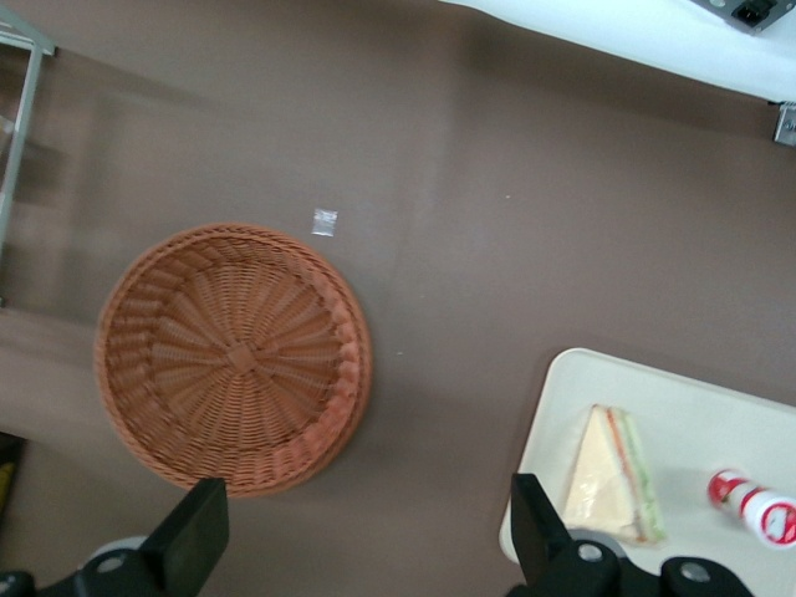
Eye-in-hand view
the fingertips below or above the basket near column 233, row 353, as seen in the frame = Below.
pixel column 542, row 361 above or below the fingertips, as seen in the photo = Above.
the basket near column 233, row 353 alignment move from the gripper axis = 18 centimetres to the left / 7 centimetres down.
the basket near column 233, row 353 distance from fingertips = 43 centimetres.
